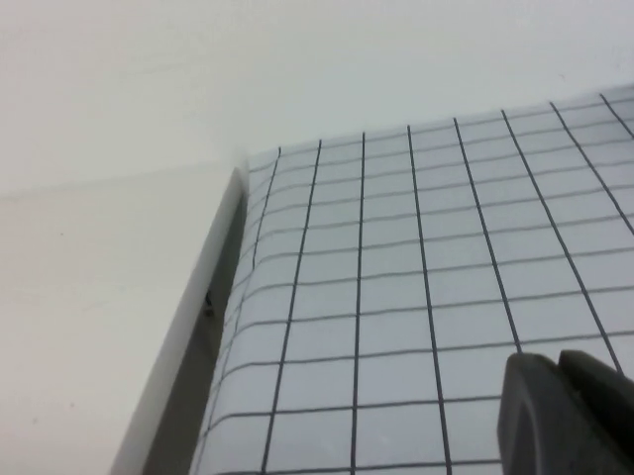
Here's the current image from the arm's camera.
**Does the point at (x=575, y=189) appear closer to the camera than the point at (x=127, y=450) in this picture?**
No.

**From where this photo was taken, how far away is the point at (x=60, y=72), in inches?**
About 24.4 in.

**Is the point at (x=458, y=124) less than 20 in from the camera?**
No.

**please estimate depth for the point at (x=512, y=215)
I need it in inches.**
About 19.1 in.

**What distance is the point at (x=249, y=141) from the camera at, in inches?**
About 26.0 in.

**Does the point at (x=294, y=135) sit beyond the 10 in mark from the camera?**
Yes.

